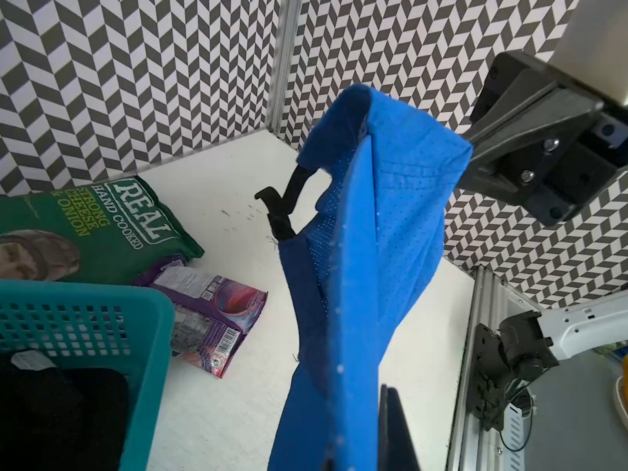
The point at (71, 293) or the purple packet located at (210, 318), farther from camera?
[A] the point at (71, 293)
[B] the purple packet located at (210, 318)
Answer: [B] the purple packet located at (210, 318)
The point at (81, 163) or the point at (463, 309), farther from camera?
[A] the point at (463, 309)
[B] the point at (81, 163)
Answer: [A] the point at (463, 309)
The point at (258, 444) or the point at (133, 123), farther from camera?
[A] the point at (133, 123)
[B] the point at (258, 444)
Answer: [A] the point at (133, 123)
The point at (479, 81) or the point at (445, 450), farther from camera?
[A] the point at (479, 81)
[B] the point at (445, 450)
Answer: [A] the point at (479, 81)
